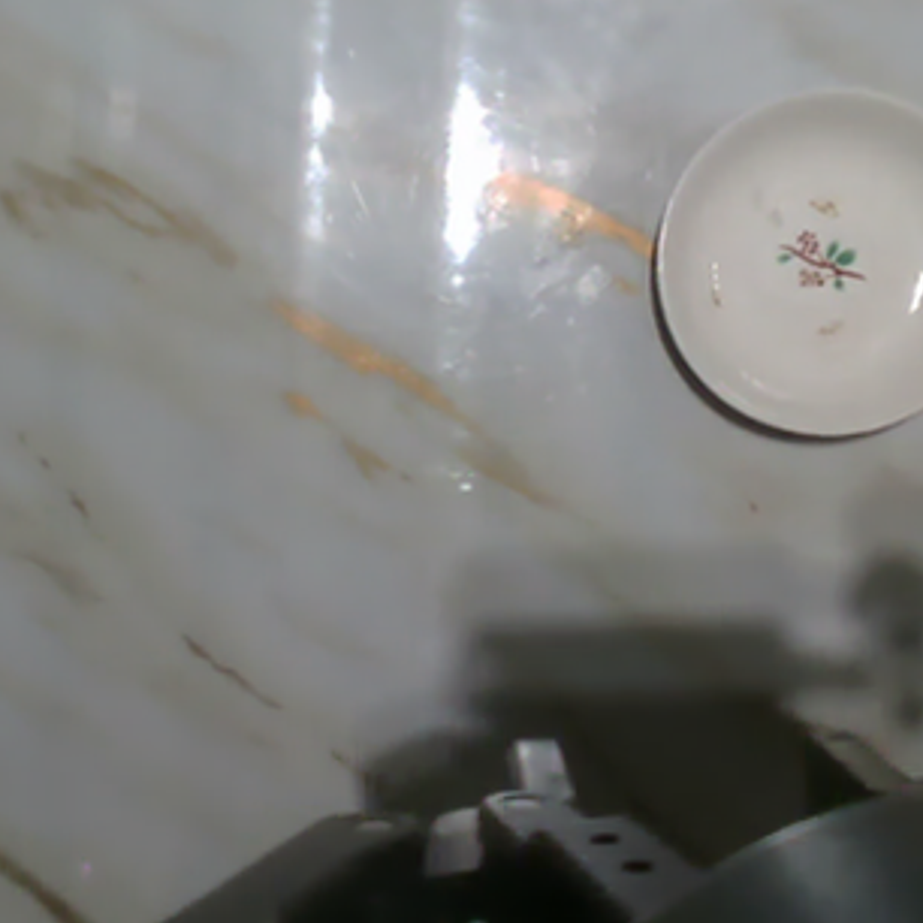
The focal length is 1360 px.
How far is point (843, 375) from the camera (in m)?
0.415
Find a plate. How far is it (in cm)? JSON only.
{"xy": [831, 279], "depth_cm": 41.4}
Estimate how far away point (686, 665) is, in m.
0.430
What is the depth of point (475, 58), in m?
0.420
